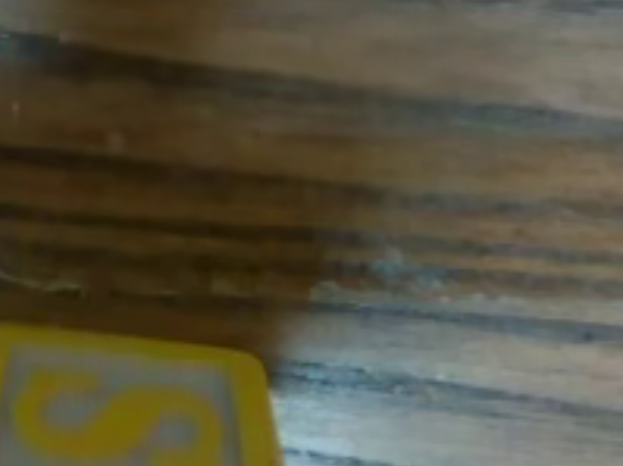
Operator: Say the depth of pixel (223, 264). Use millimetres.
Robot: around 106 millimetres
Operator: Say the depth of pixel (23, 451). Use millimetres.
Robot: around 87 millimetres
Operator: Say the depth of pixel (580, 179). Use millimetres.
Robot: around 108 millimetres
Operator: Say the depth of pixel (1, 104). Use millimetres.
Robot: around 96 millimetres
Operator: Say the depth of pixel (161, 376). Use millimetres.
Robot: around 100 millimetres
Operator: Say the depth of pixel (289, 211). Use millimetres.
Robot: around 105 millimetres
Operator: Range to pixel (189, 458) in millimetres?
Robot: around 91 millimetres
